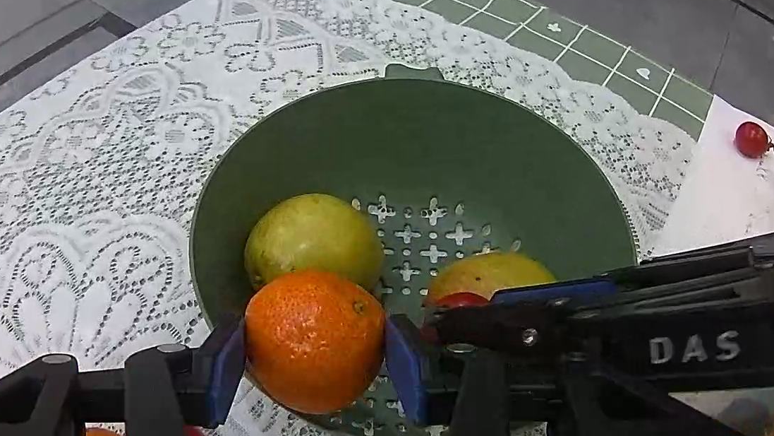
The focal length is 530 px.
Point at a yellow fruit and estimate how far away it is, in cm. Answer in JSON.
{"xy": [308, 231], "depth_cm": 24.6}
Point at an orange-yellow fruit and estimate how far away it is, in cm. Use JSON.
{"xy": [316, 327], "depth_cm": 14.2}
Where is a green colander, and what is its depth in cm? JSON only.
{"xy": [453, 171], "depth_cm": 31.0}
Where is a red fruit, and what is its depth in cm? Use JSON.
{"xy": [751, 139], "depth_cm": 33.6}
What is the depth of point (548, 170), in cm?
26.5
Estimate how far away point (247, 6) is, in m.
0.518
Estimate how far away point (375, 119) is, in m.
0.298
